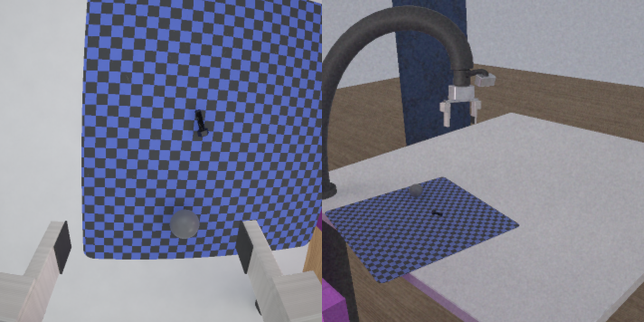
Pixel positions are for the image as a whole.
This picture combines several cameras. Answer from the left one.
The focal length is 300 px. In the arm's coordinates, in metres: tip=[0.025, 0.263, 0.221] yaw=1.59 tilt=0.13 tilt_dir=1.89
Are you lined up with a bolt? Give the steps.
Bolt: at (201, 124)
Where the gripper would land: (128, 119)
Offset right in the image ≈ 0.087 m
Offset up in the image ≈ -0.008 m
Image right, in the arm's axes = (cos(yaw), sin(yaw)) = (cos(1.59), sin(1.59)) = (-0.019, 1.000)
Image up, in the arm's axes = (-sin(yaw), cos(yaw)) = (-1.000, -0.019)
Move = offset right × image right + offset up × image up = 0.087 × (-0.019, 1.000) + (-0.008) × (-1.000, -0.019) = (0.006, 0.087) m
New position = tip + move = (0.025, 0.263) + (0.006, 0.087) = (0.031, 0.350) m
Distance to move = √(0.006² + 0.087²) = 0.087 m
Lined up (within 0.02 m)? 0.087 ≥ 0.02, so no
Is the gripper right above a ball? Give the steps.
Ball: at (184, 223)
Where the gripper would land: (128, 119)
Offset right in the image ≈ 0.065 m
Offset up in the image ≈ -0.130 m
Image right, in the arm's axes = (cos(yaw), sin(yaw)) = (cos(1.59), sin(1.59)) = (-0.019, 1.000)
Image up, in the arm's axes = (-sin(yaw), cos(yaw)) = (-1.000, -0.019)
Move = offset right × image right + offset up × image up = 0.065 × (-0.019, 1.000) + (-0.130) × (-1.000, -0.019) = (0.129, 0.067) m
New position = tip + move = (0.025, 0.263) + (0.129, 0.067) = (0.154, 0.330) m
Distance to move = √(0.129² + 0.067²) = 0.145 m
Lined up (within 0.02 m)? 0.145 ≥ 0.02, so no
